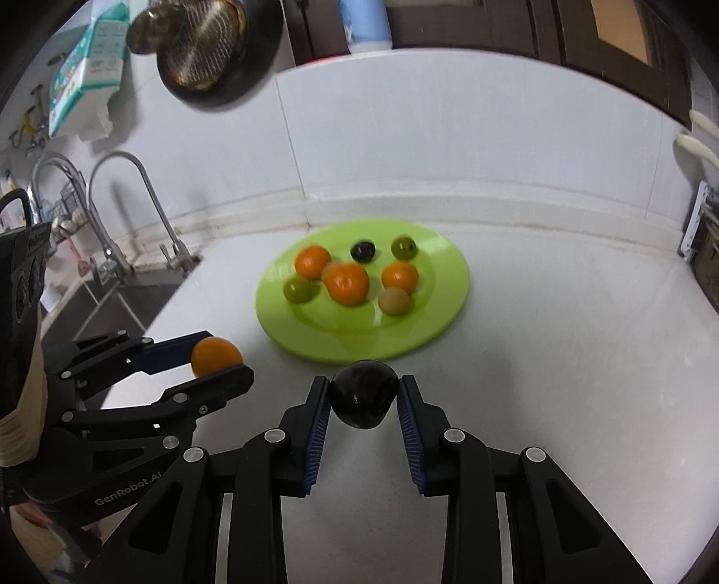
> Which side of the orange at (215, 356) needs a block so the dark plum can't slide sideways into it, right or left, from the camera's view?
Right
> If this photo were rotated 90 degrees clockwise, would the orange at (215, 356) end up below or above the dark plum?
Above
